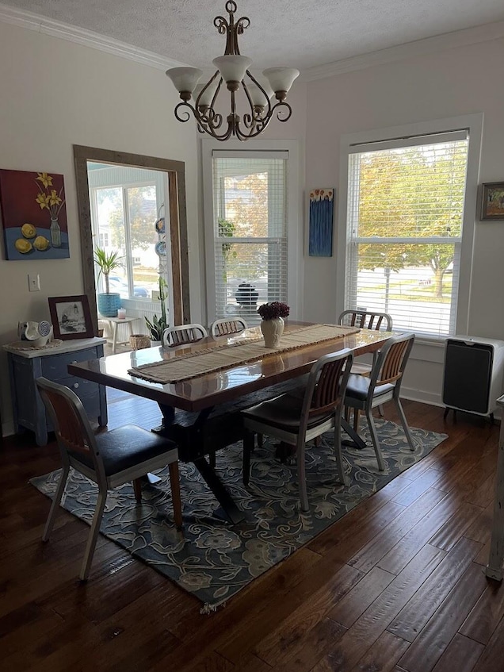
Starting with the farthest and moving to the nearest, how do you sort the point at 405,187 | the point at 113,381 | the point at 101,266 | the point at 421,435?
the point at 101,266 > the point at 405,187 > the point at 421,435 > the point at 113,381

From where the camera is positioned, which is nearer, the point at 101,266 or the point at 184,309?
the point at 184,309

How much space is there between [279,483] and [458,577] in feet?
3.63

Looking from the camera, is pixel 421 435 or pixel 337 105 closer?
pixel 421 435

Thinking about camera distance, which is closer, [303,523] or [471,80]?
[303,523]

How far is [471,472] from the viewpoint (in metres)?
3.14

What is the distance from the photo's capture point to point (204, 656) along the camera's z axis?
178cm

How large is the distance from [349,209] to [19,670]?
13.8 ft

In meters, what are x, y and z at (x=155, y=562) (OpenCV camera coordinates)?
(-0.43, 1.01, 2.27)

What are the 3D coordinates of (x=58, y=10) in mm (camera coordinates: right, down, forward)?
(-1303, -2185, 3418)

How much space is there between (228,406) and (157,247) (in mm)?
4192

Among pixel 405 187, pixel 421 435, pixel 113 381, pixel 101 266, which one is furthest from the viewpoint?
pixel 101 266

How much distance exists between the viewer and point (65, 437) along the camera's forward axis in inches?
91.3

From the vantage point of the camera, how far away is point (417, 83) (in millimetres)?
4182

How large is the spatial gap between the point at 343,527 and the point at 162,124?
3694mm

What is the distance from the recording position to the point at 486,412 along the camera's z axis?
150 inches

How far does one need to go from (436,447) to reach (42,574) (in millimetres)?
2570

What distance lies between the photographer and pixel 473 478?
120 inches

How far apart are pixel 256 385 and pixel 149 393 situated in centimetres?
51

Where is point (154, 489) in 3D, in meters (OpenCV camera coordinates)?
(-0.56, 0.88, 2.93)

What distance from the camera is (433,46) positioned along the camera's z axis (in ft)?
13.2

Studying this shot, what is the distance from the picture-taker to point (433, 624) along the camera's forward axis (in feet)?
6.28

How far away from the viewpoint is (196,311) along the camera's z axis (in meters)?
5.10
